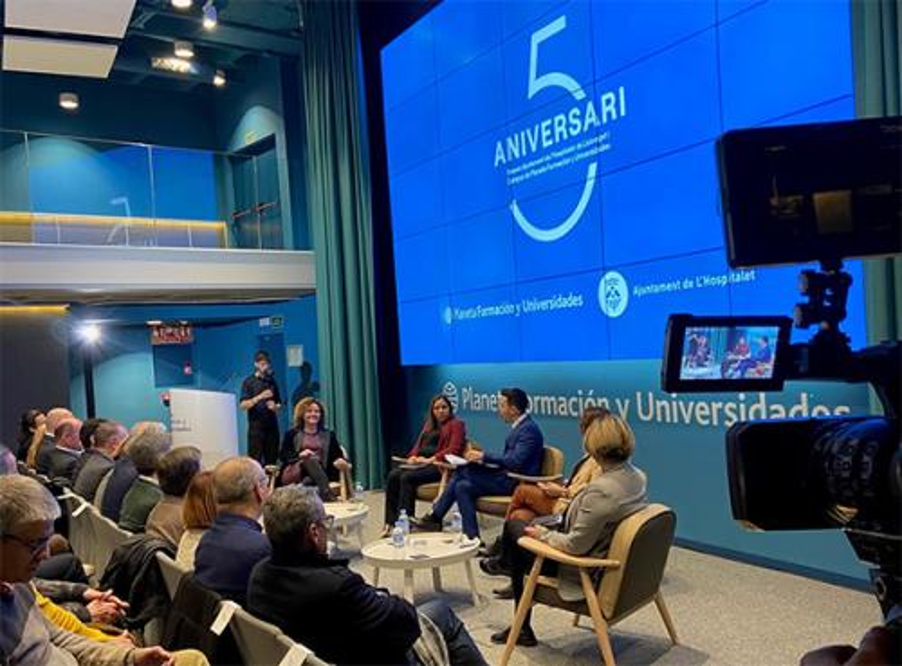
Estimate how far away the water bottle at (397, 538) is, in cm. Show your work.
Endpoints: (396, 524), (396, 549)
Physical span ≈ 13.3 cm
Apparent span = 549 - 524 = 25 px
Focal length ≈ 740 px
Distance = focal length * physical span / apparent span = 740 * 13.3 / 25 = 393.7 cm
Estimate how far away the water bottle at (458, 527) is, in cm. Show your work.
Endpoints: (452, 510), (461, 540)
Physical span ≈ 20.9 cm
Apparent span = sqrt((461 - 452)^2 + (540 - 510)^2) = 31 px
Distance = focal length * physical span / apparent span = 740 * 20.9 / 31 = 498.9 cm
